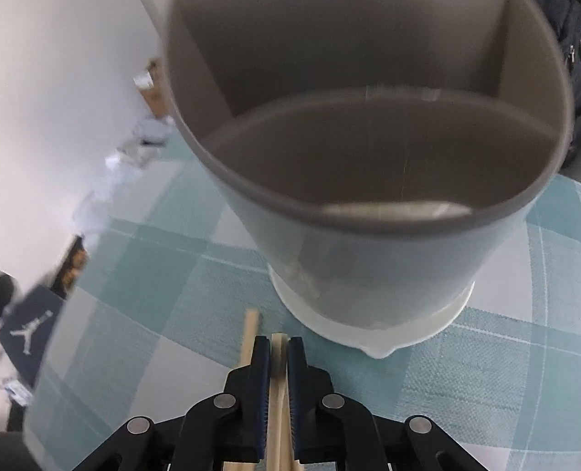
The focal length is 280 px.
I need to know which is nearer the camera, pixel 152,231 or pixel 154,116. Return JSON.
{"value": "pixel 152,231"}

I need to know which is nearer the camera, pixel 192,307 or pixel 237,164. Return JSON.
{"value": "pixel 237,164"}

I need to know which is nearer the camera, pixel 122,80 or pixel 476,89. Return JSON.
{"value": "pixel 476,89"}

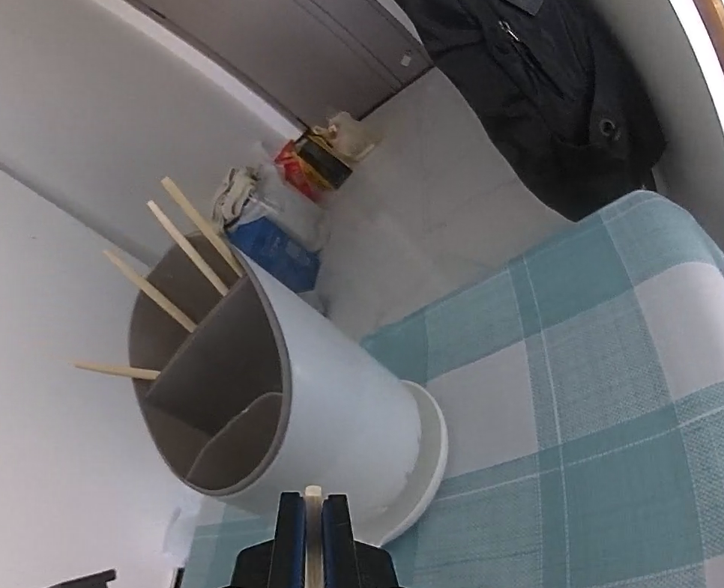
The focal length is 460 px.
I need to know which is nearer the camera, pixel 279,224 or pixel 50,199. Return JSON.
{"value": "pixel 50,199"}

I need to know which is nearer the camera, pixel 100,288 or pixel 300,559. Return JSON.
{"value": "pixel 300,559"}

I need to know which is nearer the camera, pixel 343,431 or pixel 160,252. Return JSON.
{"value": "pixel 343,431"}

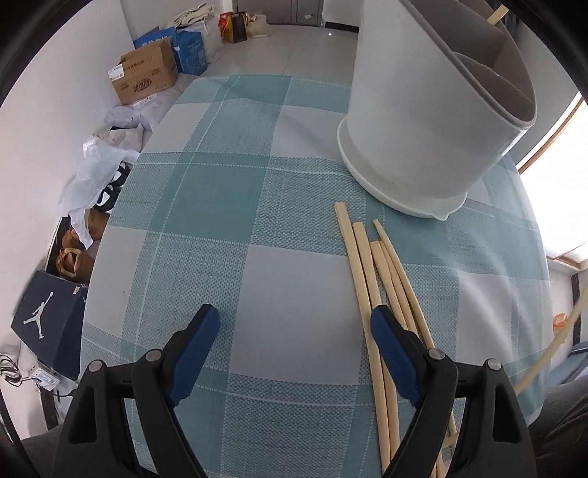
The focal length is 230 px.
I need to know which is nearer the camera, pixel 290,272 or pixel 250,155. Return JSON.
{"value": "pixel 290,272"}

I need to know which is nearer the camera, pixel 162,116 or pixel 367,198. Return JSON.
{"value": "pixel 367,198"}

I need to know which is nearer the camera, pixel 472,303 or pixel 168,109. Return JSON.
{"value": "pixel 472,303"}

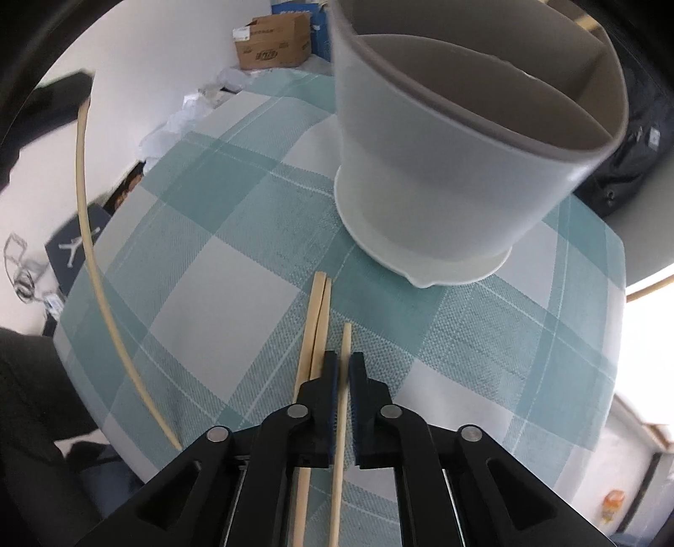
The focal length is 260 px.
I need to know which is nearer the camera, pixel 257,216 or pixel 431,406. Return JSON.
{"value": "pixel 431,406"}

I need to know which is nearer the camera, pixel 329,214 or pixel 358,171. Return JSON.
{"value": "pixel 358,171"}

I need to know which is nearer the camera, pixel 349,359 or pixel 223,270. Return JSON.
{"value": "pixel 349,359"}

